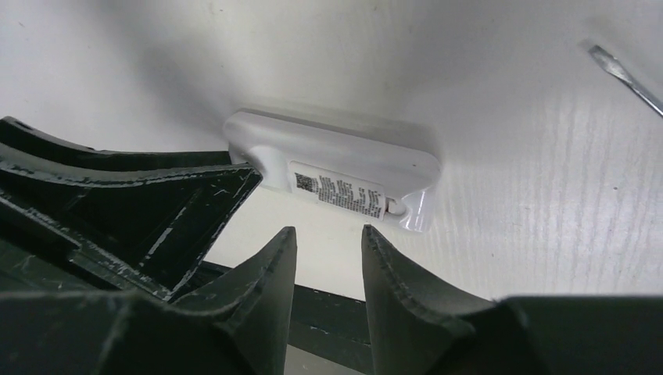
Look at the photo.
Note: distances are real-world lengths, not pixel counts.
Prompt: How distant is the spot at <368, 123> from the spot at <216, 29>?
Response: About 9.8 cm apart.

Prompt: quick check: the spot at <509, 291> or the spot at <446, 27> closer to cam?
Response: The spot at <446, 27>.

Prompt: The spot at <310, 47> is how far from the camera?
Response: 16.1 cm.

Prompt: Give me the depth of the spot at <226, 237>.
Response: Roughly 32.7 cm.

Prompt: What's the as-the-crow-flies distance from the spot at <226, 237> to the spot at <509, 291>?
Response: Around 24.5 cm, point to point.

